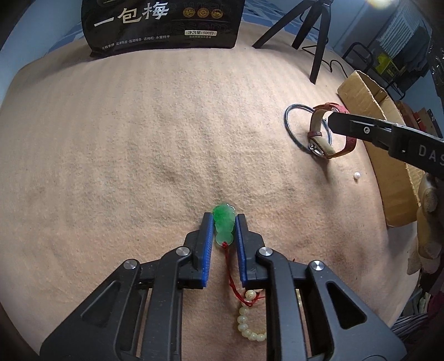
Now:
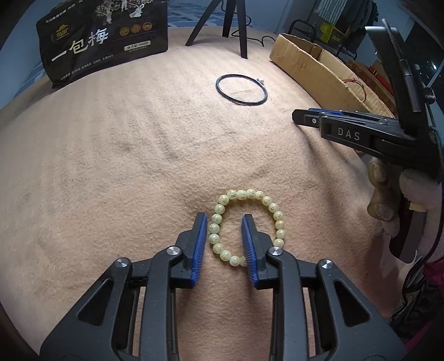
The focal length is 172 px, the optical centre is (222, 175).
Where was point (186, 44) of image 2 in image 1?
[254, 45]
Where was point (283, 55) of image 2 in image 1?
[353, 96]
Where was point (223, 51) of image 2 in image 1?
[293, 67]
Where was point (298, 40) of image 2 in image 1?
[369, 80]
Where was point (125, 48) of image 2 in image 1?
[186, 32]
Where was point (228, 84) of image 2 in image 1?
[297, 118]
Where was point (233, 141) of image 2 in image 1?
[289, 200]
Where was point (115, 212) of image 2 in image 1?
[149, 254]
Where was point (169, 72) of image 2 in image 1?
[234, 80]
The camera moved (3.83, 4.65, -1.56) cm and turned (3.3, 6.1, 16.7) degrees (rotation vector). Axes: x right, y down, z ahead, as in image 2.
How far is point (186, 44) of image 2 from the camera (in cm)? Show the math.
Match in image 1: (254, 45)
Lens distortion: too large to triangulate
Depth by eye ≈ 26.5 cm
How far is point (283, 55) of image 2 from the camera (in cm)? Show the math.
Match in image 1: (353, 96)
Lens distortion: too large to triangulate
Depth by eye ≈ 24.0 cm
